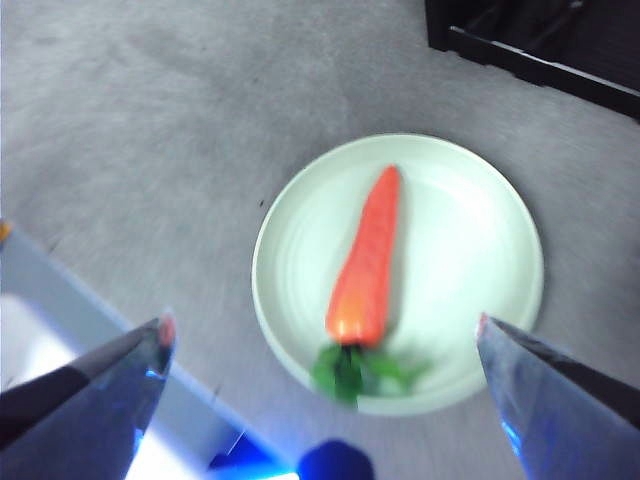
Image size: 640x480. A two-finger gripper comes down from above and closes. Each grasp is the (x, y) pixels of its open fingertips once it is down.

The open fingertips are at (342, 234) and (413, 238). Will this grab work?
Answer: Yes

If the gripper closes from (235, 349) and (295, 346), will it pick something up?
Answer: No

